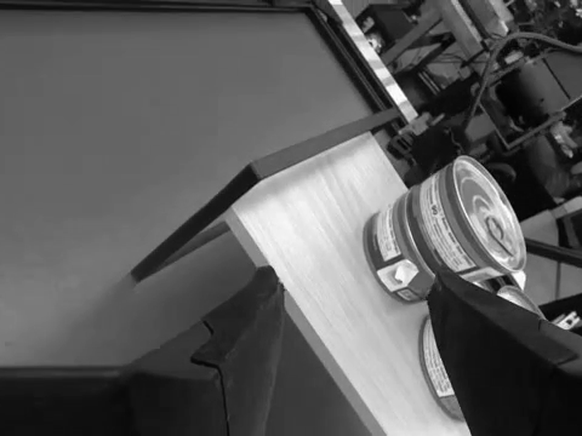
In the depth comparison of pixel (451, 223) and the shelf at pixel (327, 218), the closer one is pixel (451, 223).
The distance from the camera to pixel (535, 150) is 189.5 cm.
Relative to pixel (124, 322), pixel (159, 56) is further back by 15.1 cm.
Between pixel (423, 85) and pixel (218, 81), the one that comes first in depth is pixel (218, 81).
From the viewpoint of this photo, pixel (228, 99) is 51.6 cm away.
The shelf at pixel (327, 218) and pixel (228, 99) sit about 29.6 cm from each other.
